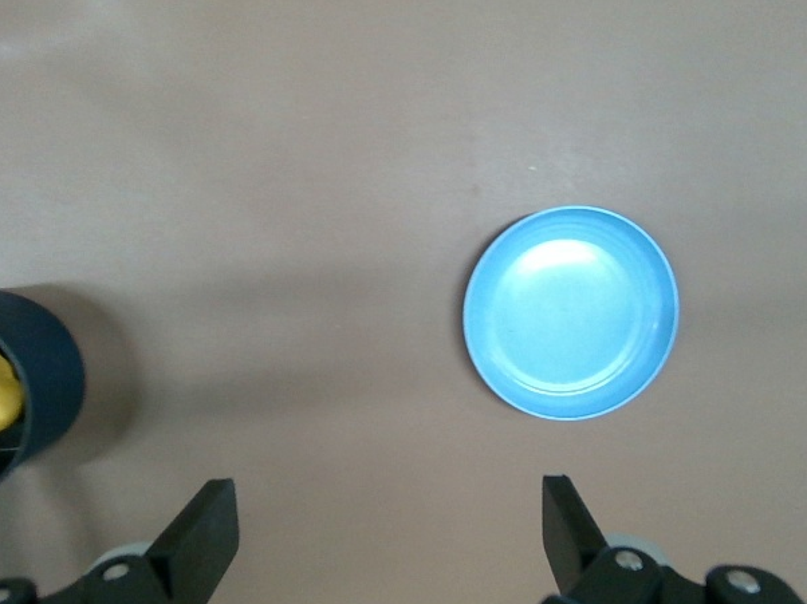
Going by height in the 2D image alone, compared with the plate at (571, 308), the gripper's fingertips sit lower.
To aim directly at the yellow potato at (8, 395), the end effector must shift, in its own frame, down.
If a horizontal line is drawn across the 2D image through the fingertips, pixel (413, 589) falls below it.
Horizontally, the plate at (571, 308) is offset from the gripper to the right.
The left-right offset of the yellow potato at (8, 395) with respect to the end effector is 0.330 metres to the left.
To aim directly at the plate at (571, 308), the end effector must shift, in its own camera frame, up.
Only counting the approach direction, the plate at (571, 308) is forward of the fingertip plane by 0.321 metres.
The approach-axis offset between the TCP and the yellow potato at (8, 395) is 0.259 metres.
